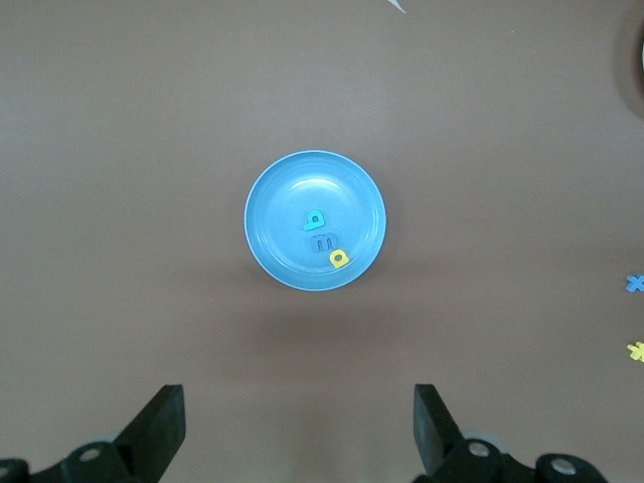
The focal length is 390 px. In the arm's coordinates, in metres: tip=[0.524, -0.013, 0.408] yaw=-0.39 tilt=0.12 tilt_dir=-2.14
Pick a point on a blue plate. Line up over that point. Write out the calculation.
Blue plate: pixel (314, 215)
Spot straight below the gripper: (323, 231)
Gap right in the picture ~ -0.013 m
Gap up in the picture ~ 0.024 m
Picture right, in the arm's axes = (cos(yaw), sin(yaw)) = (cos(-0.39), sin(-0.39)) = (0.925, -0.380)
Picture up, in the arm's axes = (-sin(yaw), cos(yaw)) = (0.380, 0.925)
Move = gap right * picture right + gap up * picture up = -0.013 * (0.925, -0.380) + 0.024 * (0.380, 0.925) = (-0.003, 0.027) m
Target = tip + move = (0.524, -0.013) + (-0.003, 0.027) = (0.521, 0.014) m
Distance to move = sqrt((-0.003)**2 + 0.027**2) = 0.027 m
Lined up already (within 0.02 m)? 0.027 >= 0.02, so no
